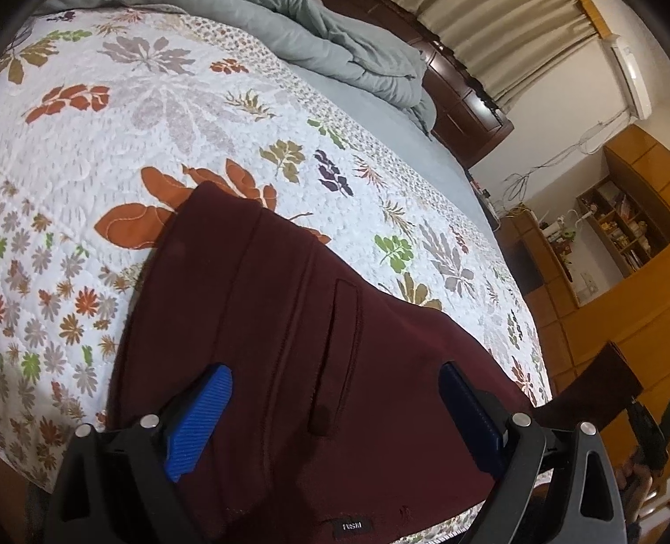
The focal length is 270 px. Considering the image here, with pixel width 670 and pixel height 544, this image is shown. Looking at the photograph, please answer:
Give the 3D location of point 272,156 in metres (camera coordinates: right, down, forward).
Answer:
(-0.067, -0.126, 0.270)

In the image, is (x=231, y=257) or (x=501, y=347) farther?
(x=501, y=347)

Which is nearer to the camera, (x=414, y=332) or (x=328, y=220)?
(x=414, y=332)

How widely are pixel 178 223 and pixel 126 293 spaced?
0.154ft

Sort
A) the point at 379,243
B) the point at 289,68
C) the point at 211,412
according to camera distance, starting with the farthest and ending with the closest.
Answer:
the point at 289,68, the point at 379,243, the point at 211,412

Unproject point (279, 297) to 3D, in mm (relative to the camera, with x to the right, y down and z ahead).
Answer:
(-31, 14, 150)

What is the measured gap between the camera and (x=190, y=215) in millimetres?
132

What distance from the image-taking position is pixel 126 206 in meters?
0.12

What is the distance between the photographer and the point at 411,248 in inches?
15.47

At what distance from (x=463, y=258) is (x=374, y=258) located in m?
0.33

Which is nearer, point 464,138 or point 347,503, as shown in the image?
point 347,503

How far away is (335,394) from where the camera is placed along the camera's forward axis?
15.0cm

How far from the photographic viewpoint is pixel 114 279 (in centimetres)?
10.4

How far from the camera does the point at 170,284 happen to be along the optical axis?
114mm

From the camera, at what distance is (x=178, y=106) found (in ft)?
0.65

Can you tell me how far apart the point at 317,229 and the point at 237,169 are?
0.09 m

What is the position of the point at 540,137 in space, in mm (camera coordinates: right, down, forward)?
(1727, -1174, 1588)

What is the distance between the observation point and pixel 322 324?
163 millimetres

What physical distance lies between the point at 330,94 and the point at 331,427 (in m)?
0.77

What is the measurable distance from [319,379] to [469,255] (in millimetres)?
553

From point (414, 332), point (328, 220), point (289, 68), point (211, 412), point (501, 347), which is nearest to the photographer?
point (211, 412)

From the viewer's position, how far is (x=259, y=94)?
34.4 centimetres

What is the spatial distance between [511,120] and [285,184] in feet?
7.37
